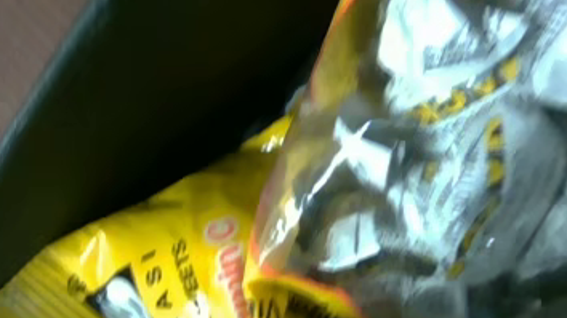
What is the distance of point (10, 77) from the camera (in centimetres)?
17.6

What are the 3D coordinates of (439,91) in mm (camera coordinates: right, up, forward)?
(23, 10, 75)

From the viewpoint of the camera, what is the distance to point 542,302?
0.249ft

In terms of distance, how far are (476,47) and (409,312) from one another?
0.137 feet

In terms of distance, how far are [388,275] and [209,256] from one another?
37 mm

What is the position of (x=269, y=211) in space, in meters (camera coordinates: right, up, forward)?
(-0.002, -0.009, 0.089)

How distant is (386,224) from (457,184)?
1.2 cm

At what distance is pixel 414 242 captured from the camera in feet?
0.254

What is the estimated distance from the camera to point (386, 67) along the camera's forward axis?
0.258 feet

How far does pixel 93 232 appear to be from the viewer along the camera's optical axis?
0.354 feet

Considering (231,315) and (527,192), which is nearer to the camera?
(527,192)

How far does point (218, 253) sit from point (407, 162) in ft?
0.140

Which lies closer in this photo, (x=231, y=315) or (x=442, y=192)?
(x=442, y=192)

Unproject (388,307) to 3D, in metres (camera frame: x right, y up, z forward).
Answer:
(0.017, -0.024, 0.082)

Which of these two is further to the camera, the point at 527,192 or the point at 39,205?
the point at 39,205

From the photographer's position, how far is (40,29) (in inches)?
6.66

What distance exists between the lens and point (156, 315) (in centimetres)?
10.4

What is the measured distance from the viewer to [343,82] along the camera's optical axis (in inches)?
3.24

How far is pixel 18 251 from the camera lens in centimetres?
10.5

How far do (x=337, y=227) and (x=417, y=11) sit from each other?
0.114 feet

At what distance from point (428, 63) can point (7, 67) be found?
15.1 centimetres
